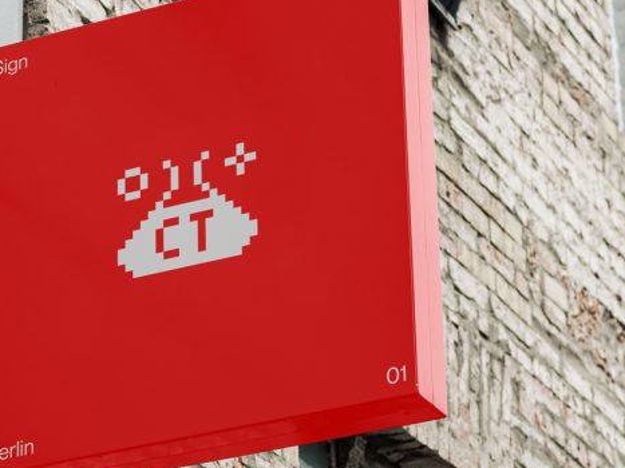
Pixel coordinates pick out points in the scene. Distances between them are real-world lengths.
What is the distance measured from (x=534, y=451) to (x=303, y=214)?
326 centimetres

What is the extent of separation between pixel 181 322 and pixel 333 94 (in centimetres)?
51

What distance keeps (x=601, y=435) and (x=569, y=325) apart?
0.39 m

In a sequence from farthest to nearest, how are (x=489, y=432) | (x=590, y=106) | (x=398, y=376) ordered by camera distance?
1. (x=590, y=106)
2. (x=489, y=432)
3. (x=398, y=376)

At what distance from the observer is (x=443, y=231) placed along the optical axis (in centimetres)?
673

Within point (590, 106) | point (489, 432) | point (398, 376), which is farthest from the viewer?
point (590, 106)

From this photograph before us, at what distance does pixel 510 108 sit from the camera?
745cm

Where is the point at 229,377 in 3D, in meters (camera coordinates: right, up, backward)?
(-0.15, -0.25, -3.93)

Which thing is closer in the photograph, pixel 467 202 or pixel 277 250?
pixel 277 250

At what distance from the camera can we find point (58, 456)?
158 inches

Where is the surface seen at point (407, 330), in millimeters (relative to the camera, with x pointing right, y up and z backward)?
(161, -165, -3832)

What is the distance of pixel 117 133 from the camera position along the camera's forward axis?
13.9 ft

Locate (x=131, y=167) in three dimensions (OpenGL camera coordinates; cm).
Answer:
(-34, 12, -419)

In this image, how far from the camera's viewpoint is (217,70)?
4179mm

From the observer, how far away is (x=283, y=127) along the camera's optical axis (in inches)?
161

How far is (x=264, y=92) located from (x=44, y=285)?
0.56 metres

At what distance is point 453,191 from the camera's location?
689cm

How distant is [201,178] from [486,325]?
293cm

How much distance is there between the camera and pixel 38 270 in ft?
13.9

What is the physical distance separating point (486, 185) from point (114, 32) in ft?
9.74

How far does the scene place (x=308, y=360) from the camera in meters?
3.88

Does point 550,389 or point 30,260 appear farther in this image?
point 550,389
